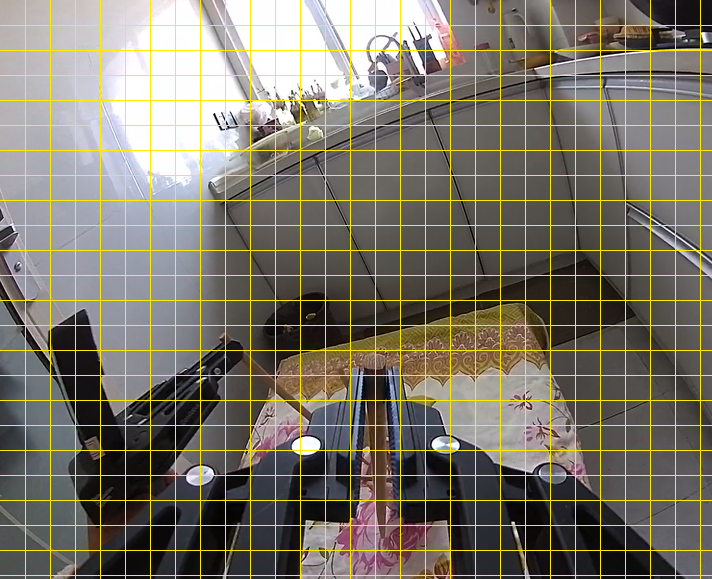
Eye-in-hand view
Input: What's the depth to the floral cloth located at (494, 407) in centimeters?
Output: around 50.6cm
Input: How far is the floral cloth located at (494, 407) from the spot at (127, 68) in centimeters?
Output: around 141.9cm
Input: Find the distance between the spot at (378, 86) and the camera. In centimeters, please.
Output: around 141.1cm
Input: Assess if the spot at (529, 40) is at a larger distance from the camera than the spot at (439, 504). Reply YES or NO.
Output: YES
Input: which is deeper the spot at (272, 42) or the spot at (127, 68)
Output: the spot at (272, 42)
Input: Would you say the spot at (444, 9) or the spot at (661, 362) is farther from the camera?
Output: the spot at (444, 9)
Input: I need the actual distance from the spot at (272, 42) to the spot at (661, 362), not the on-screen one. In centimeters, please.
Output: around 214.0cm
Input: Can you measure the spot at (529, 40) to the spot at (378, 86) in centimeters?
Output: around 74.0cm
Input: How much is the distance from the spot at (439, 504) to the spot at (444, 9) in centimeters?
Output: around 175.6cm
